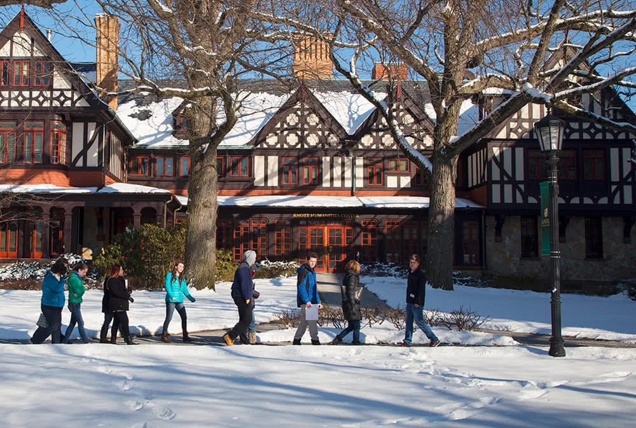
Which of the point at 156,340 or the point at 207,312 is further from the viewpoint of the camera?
the point at 207,312

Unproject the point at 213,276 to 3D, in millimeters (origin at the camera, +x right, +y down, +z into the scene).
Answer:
(-3059, 1841, 17625)

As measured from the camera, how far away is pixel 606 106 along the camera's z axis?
2691 cm

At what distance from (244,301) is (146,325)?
306cm

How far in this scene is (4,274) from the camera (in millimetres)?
21109

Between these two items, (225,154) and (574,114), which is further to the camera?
(225,154)

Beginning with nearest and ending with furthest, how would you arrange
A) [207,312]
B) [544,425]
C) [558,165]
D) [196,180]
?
[544,425], [207,312], [196,180], [558,165]

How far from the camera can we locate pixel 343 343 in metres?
10.1

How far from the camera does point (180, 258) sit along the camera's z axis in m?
19.6

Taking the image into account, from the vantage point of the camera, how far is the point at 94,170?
79.4 ft

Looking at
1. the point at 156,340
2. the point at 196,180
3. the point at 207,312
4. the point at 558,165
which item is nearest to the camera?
the point at 156,340

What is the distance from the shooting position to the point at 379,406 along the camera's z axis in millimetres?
5375

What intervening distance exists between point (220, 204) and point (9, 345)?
57.2 feet

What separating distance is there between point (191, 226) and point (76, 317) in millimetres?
7777

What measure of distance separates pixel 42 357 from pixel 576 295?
1818 centimetres

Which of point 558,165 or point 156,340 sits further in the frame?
point 558,165

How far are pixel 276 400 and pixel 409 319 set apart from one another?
467 cm

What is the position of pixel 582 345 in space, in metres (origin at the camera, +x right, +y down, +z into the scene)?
(4.70, 2.33, 10.71)

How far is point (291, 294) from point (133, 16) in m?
10.6

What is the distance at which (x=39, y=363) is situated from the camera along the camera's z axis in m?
7.09

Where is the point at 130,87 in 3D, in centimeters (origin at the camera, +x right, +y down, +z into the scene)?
(-979, -659, 3139)

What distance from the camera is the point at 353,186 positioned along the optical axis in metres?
27.8

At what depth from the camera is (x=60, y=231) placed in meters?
25.2
